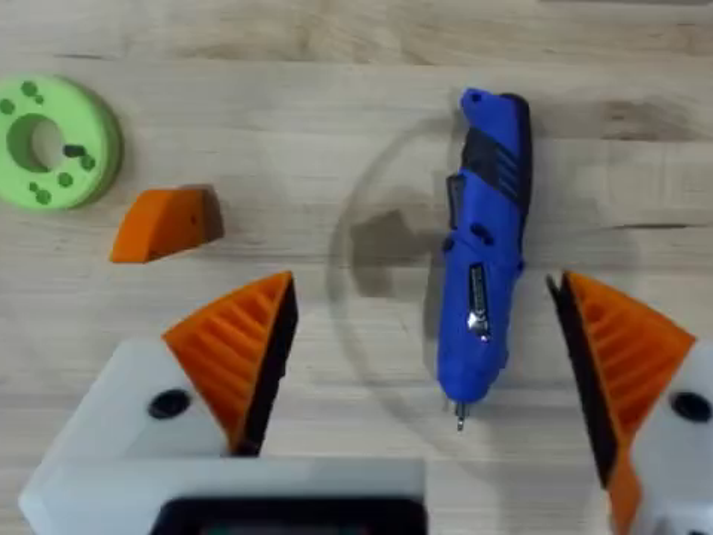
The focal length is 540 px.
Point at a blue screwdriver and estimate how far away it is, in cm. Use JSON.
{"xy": [483, 244], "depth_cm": 34.2}
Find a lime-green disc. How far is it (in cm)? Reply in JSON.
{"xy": [45, 141], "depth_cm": 37.1}
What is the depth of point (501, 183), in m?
0.339
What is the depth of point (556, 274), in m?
0.384
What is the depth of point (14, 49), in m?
0.364
